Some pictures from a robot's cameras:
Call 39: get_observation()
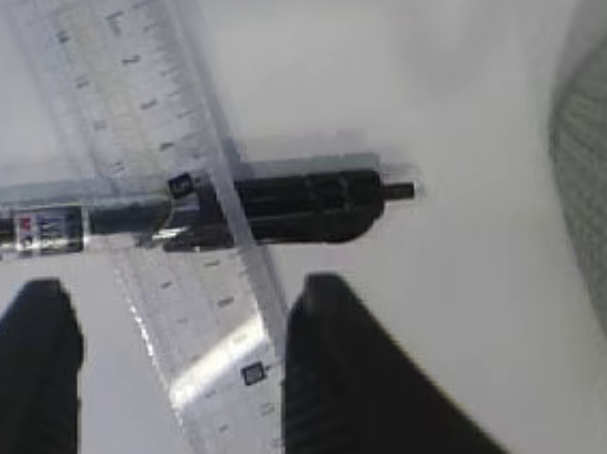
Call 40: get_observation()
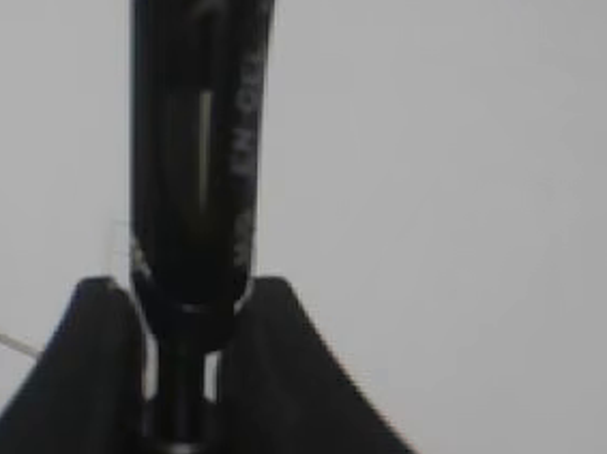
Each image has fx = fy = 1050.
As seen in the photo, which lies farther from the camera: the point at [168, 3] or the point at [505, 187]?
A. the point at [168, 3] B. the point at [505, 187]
B
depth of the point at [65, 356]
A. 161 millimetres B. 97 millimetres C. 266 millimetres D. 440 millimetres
B
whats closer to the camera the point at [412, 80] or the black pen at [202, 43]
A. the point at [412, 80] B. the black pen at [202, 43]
B
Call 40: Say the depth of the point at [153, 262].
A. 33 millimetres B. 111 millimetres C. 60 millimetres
B
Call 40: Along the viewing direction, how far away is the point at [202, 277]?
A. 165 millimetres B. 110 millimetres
B
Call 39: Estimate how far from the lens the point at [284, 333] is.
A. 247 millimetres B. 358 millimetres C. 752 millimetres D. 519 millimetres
A
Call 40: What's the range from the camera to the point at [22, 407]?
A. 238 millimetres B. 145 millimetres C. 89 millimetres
C
